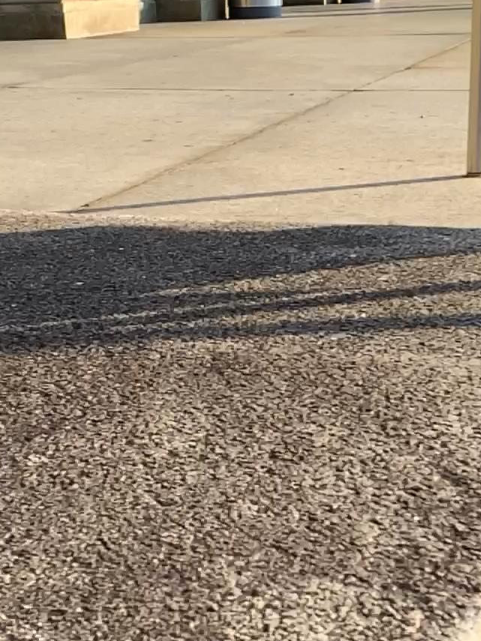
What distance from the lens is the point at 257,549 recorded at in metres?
0.80

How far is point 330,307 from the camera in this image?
1.34 m

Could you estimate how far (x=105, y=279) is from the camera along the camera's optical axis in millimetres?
1499

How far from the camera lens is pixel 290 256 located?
1612 mm

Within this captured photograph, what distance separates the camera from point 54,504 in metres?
0.87

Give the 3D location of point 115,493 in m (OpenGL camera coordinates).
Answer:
(-0.09, -0.13, -0.89)

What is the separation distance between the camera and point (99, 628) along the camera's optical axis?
28.3 inches

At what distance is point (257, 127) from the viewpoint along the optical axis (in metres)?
3.37

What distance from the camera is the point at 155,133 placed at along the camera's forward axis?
3.28 meters

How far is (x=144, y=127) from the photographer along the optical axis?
3.43 meters
